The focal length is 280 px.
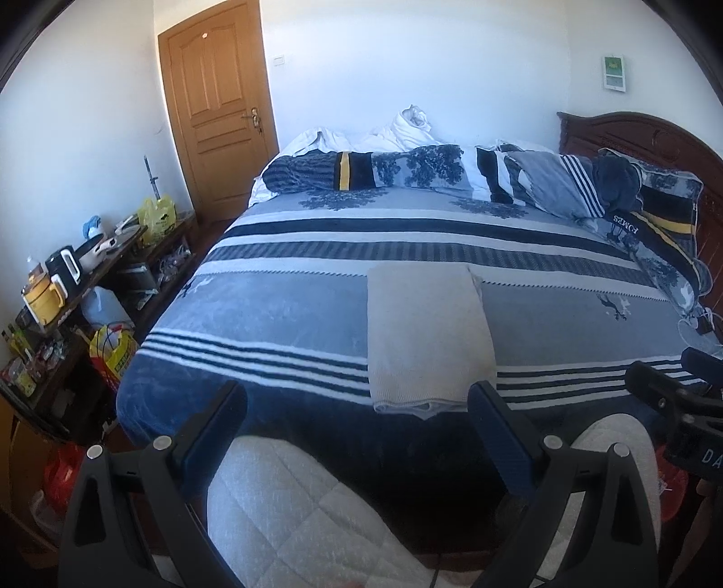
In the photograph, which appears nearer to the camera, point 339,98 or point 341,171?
point 341,171

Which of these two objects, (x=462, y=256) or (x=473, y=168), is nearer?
(x=462, y=256)

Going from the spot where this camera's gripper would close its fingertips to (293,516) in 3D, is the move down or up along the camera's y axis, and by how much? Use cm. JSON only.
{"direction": "down", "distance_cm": 18.8}

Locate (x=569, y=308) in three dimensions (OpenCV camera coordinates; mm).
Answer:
(494, 12, 512)

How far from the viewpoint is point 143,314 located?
4.012 ft

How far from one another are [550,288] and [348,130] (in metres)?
1.84

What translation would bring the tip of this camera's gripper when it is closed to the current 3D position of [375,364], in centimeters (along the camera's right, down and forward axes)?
(2.8, 6.3, 29.9)

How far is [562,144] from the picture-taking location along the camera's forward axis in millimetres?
1508

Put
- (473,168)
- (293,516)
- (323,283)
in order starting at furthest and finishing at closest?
(473,168)
(323,283)
(293,516)

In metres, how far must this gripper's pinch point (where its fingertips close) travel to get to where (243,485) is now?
0.24

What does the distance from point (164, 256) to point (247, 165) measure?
3.556 ft

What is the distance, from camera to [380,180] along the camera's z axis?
43.34 inches

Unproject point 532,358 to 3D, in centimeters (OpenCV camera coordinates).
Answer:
(32.3, 10.2, 43.2)

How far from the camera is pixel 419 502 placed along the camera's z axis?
324 millimetres

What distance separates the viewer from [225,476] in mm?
252

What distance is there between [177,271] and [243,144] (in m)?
1.17

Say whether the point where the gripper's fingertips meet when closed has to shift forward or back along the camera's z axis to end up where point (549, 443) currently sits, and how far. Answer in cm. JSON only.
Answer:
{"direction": "back", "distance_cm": 6.7}

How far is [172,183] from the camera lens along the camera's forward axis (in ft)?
6.38

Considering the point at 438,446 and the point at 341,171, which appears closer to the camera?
the point at 438,446

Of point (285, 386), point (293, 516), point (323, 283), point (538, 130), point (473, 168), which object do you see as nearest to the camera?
point (293, 516)

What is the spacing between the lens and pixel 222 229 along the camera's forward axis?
2223 millimetres

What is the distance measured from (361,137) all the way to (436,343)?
1.38m

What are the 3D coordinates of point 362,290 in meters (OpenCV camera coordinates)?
(0.009, -0.028, 0.611)

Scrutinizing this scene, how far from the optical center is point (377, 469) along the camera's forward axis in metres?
0.34

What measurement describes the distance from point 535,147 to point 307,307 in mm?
1558

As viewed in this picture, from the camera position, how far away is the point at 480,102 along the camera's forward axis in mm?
1506

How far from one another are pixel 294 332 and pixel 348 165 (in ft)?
2.83
